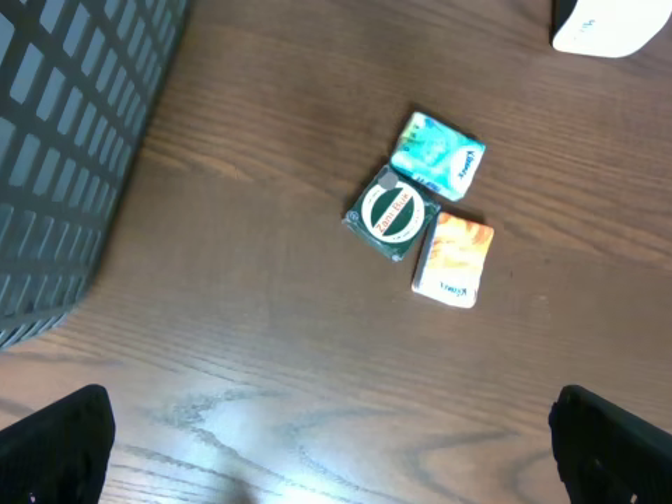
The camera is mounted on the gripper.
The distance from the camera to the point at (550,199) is 44.6 cm.
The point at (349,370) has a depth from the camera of 41.3 cm.
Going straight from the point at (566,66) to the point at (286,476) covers 47.9 cm.
